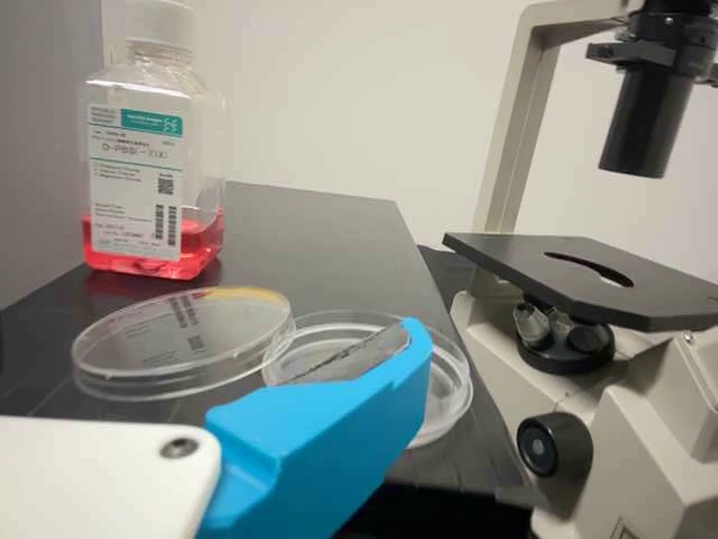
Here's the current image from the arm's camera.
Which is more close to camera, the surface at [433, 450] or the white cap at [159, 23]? The surface at [433, 450], it seems.
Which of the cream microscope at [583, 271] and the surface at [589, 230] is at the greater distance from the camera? It's the surface at [589, 230].
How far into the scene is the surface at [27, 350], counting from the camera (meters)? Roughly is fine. Roughly 0.22 m.
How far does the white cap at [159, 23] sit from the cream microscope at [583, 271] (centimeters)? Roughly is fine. Approximately 34 cm.
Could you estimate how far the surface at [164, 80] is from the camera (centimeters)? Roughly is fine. That's 29 cm.
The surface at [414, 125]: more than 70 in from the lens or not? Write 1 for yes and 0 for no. 0
